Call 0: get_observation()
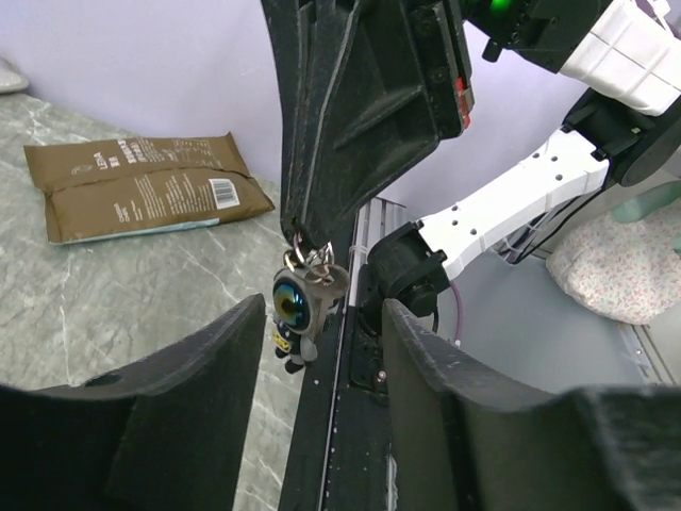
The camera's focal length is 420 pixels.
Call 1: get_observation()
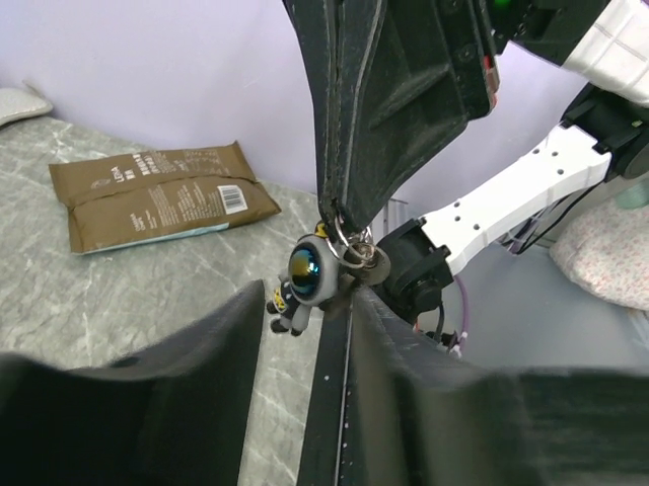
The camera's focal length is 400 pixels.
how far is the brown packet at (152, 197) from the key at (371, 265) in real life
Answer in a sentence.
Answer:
I'd say 48.9 centimeters.
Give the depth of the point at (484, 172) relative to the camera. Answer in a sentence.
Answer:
The point at (484, 172) sits about 70.0 centimeters away.
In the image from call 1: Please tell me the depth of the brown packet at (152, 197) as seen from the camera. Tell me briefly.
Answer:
54.2 centimeters from the camera.
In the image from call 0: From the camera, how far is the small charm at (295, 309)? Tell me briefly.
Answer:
14.7 centimeters.
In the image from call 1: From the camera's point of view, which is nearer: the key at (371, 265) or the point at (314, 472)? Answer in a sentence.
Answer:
The key at (371, 265) is nearer.
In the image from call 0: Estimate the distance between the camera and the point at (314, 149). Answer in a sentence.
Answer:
I'd estimate 13.4 centimeters.
